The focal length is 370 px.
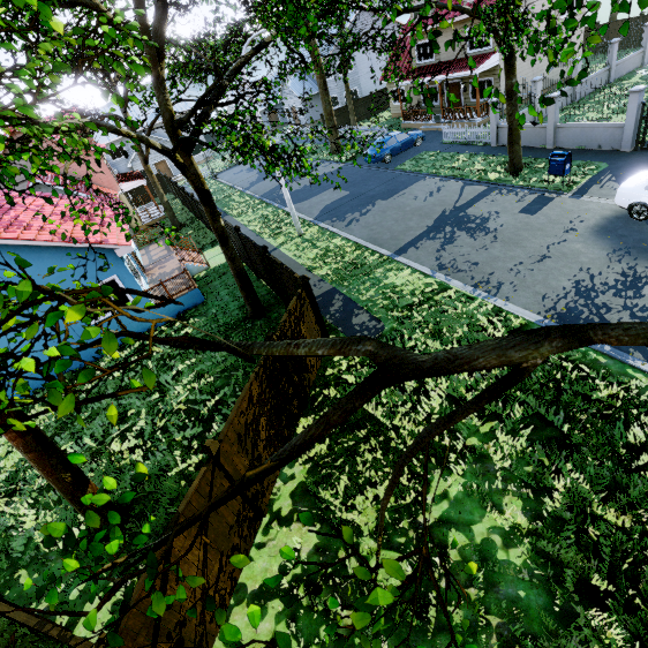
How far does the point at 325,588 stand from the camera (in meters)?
6.70

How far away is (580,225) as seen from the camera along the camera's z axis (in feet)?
43.2

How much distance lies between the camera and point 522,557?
248 inches

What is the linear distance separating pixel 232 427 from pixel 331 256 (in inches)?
427

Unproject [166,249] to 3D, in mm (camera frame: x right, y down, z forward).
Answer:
(-9435, -4489, 21584)

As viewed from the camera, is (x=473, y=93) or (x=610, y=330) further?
(x=473, y=93)

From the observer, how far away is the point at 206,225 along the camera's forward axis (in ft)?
81.0

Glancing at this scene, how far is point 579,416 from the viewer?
7861 millimetres

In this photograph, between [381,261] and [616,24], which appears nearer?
[381,261]

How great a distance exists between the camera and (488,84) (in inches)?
965

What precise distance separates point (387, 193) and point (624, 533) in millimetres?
18251

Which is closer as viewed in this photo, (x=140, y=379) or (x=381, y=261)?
(x=140, y=379)

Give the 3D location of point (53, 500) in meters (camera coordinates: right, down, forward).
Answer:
(-7.34, 4.78, 9.96)

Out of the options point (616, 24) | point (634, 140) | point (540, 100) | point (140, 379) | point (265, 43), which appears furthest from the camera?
point (616, 24)

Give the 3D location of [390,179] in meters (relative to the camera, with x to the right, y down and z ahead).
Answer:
(4.06, -8.97, 22.55)

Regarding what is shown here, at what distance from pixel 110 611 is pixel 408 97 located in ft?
34.3

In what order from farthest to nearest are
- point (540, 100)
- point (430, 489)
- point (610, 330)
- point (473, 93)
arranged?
1. point (473, 93)
2. point (430, 489)
3. point (540, 100)
4. point (610, 330)

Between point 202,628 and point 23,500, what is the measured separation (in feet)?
24.4

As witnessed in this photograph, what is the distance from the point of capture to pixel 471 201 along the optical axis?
1708 cm

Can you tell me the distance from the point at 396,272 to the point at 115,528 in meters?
12.8

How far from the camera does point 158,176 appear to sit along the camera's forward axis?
37919 millimetres

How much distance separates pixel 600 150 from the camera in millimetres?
16945

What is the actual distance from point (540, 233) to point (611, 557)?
10658mm
